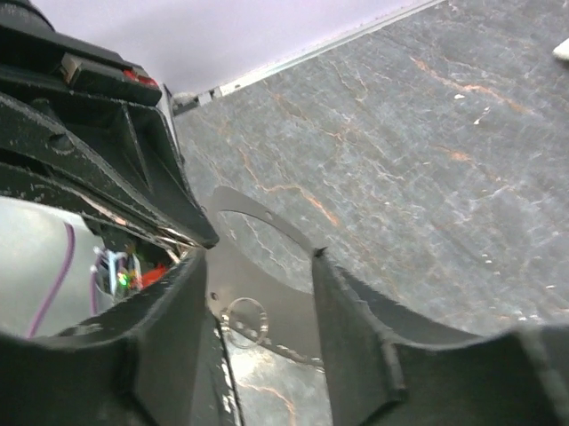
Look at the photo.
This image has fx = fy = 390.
(1) Now find how far the spot at 207,68 is from the spot at 148,51. Answer in inches.
Solution: About 4.0 inches.
(2) Find the distance between the spot at 457,214 and the spot at 377,144. Answer in inches.
Solution: About 5.3 inches.
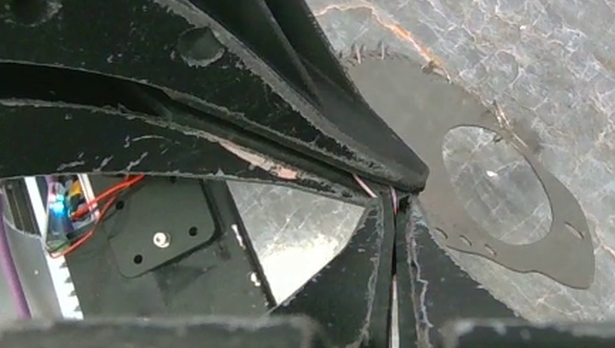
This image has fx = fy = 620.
(3) Now find how far the spot at 142,3 is from the spot at 67,117. Answer in inches.
Solution: About 1.0 inches.
(4) Find the distance between the spot at 293,307 and the spot at 266,227. Answer in inches.
Solution: About 13.1 inches.
